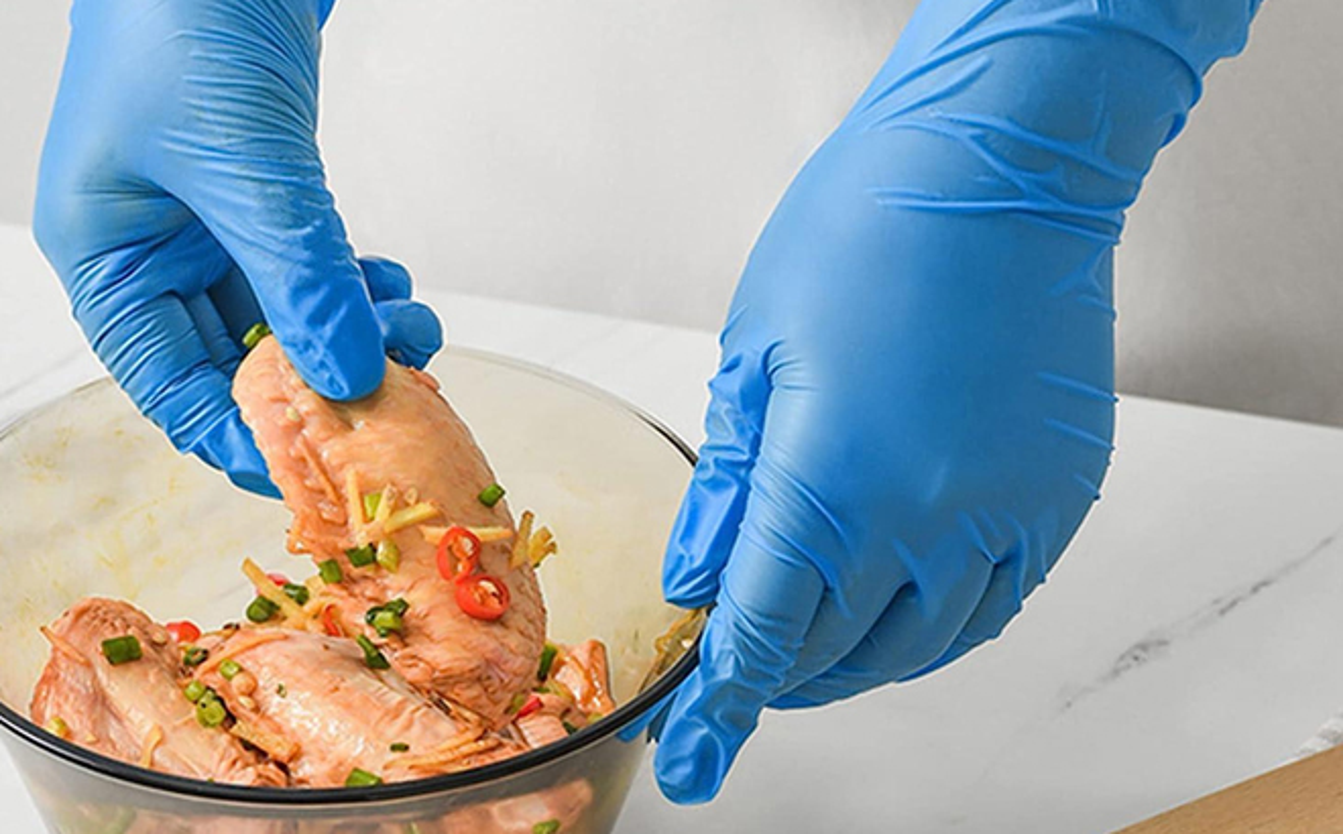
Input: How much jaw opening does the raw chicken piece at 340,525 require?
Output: 2 inches
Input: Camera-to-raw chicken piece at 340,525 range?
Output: 22 inches
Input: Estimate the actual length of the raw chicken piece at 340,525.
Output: 4 inches
